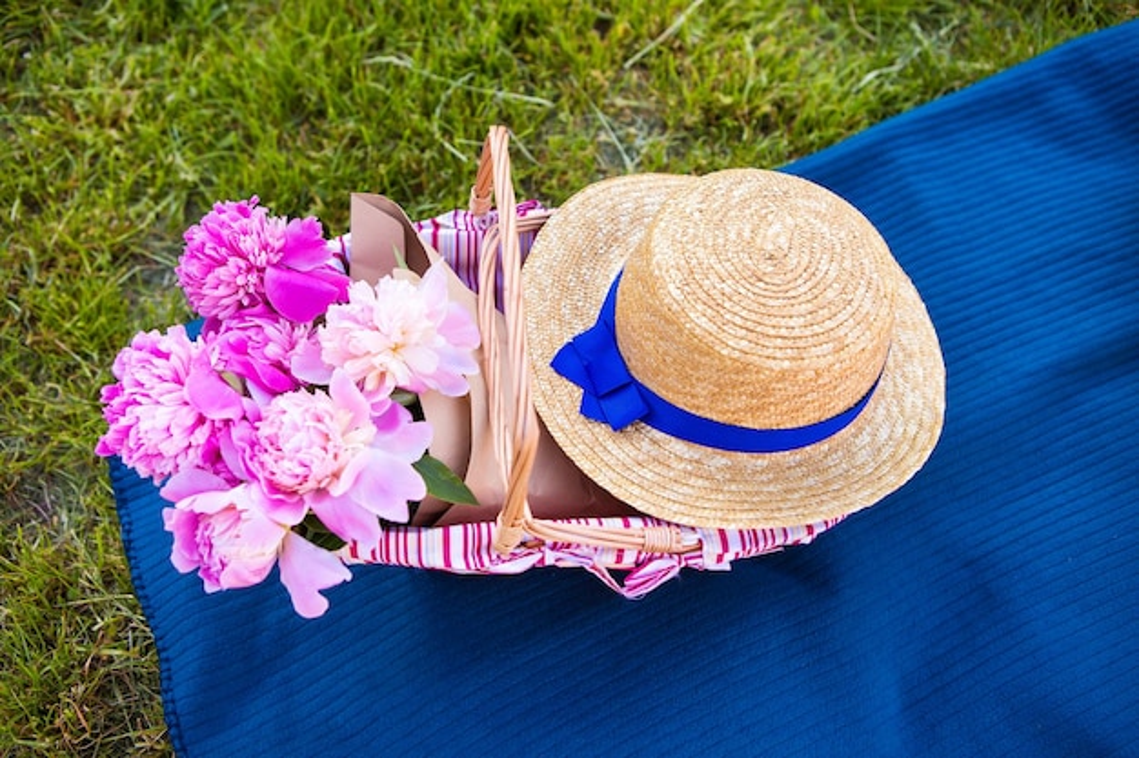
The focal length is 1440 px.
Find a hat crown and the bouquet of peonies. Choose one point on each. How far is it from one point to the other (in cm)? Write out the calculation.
Hat crown: at (757, 300), depth ≈ 103.3 cm
Bouquet of peonies: at (286, 404), depth ≈ 90.6 cm
Difference across the image ≈ 32.2 cm
Depth difference = 103.3 - 90.6 = 12.7 cm
Distance = √(difference across the image² + depth difference²) = √(32.2² + 12.7²) = 34.6 cm
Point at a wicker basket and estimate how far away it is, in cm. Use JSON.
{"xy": [521, 440], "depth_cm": 97.6}
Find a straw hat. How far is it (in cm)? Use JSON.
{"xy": [730, 348], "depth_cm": 102.6}
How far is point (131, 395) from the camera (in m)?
0.937
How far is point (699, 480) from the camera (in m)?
1.090
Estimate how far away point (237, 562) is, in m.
0.905
